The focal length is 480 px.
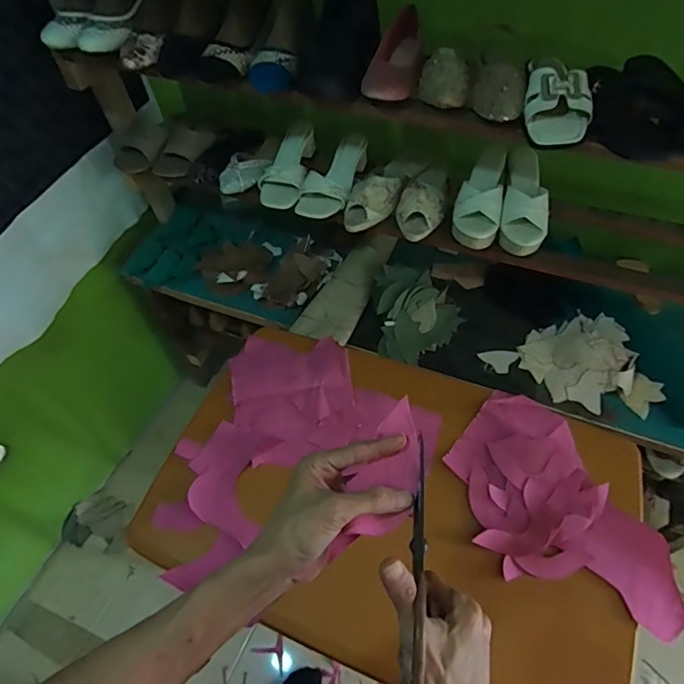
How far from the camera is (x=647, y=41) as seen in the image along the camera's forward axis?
0.921m

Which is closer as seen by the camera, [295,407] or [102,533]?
[295,407]

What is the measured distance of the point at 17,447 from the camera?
3.921 feet

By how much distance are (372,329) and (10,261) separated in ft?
2.521

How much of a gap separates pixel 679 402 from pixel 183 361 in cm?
132.2

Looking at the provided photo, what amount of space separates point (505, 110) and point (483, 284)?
51.5cm

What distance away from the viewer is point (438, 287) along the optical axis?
1.086 m

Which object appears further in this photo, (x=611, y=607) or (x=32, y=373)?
(x=32, y=373)

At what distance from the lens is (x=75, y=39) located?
0.822 metres

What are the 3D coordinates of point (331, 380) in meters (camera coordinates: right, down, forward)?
(-0.019, 0.071, 0.894)

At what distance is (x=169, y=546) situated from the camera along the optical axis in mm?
750

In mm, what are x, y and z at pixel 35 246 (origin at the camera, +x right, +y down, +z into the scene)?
(-660, -205, 1044)

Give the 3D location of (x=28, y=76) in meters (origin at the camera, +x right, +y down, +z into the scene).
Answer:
(-0.582, -0.492, 0.900)

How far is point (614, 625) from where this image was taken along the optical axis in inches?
25.81

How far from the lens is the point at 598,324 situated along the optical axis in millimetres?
986

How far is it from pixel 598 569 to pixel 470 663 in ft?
1.458

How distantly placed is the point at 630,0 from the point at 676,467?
0.931m

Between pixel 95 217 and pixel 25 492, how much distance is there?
2.390ft

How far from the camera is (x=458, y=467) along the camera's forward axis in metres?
0.786

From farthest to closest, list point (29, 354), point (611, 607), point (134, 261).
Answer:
point (134, 261), point (29, 354), point (611, 607)

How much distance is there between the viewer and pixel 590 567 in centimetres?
69.9

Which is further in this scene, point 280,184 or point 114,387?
point 114,387

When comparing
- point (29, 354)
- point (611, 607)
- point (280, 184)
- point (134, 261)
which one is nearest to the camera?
point (611, 607)
